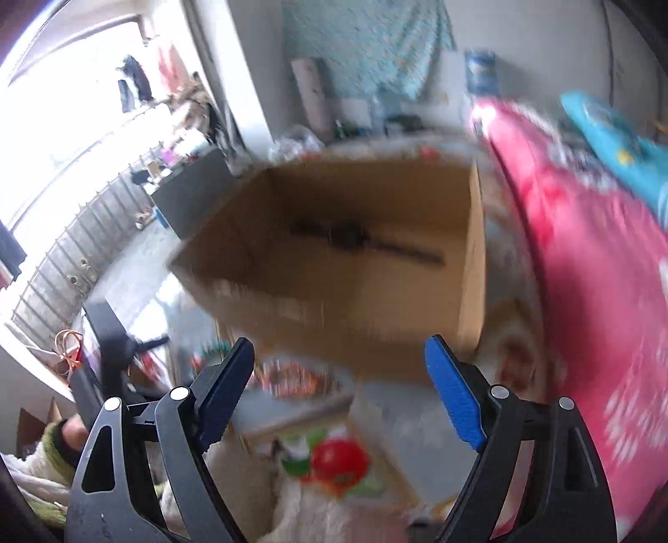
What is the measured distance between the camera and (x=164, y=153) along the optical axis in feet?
4.497

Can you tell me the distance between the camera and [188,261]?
0.863 feet

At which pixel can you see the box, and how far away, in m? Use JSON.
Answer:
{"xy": [347, 267], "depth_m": 0.332}

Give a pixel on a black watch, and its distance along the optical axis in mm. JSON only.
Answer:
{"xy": [359, 242], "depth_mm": 347}

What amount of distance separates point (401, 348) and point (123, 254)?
98.04 inches

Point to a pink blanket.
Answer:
(584, 293)

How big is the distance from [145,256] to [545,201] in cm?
214.2

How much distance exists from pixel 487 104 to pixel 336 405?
36.38 inches

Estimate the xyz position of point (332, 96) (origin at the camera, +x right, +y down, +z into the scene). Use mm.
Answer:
(-77, -1502, 1797)

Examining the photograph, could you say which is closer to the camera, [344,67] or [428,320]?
[428,320]

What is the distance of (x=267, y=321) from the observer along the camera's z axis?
0.665 feet

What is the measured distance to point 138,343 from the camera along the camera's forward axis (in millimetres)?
249

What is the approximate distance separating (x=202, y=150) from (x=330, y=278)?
164.6 cm

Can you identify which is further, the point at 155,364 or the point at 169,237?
the point at 169,237

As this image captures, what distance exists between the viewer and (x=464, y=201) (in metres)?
0.277

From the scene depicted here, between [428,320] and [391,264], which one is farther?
[391,264]

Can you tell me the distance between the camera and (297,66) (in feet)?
4.860

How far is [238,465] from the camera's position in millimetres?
191

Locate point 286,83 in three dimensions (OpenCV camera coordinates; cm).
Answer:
(-44.7, -154.9, 163.2)

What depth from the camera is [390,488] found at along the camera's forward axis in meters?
0.158
